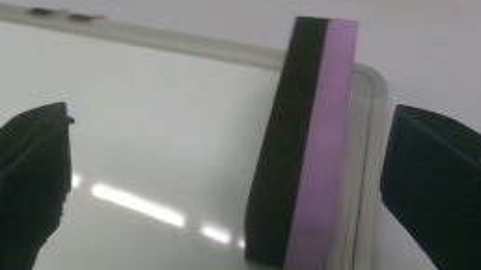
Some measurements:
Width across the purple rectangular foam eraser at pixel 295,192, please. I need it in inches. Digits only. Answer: 1.1
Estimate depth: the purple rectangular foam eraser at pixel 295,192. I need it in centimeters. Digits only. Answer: 13.3
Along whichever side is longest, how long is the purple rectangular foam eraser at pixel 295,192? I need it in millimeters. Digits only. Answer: 109
